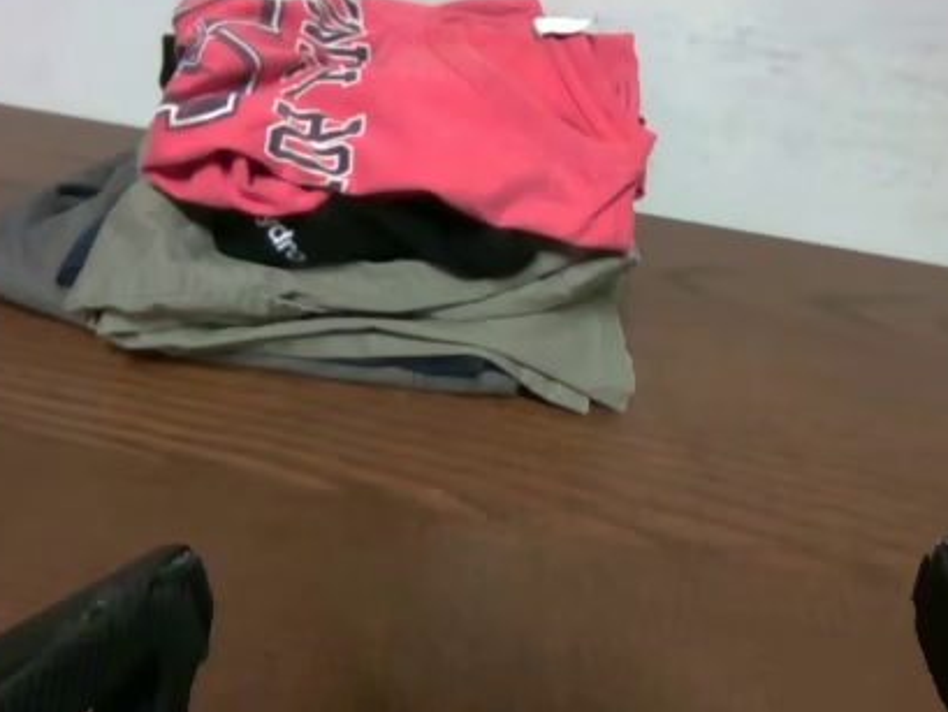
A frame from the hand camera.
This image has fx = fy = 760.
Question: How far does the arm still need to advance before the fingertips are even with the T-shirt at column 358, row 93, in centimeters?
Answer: Roughly 30.3 cm.

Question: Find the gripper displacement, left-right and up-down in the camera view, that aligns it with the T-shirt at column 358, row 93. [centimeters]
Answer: 10.1 cm left / 0.8 cm up.

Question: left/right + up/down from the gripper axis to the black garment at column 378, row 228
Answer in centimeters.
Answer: 9.1 cm left / 5.1 cm down.

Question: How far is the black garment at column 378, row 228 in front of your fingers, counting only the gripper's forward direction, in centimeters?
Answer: Roughly 27.5 cm.

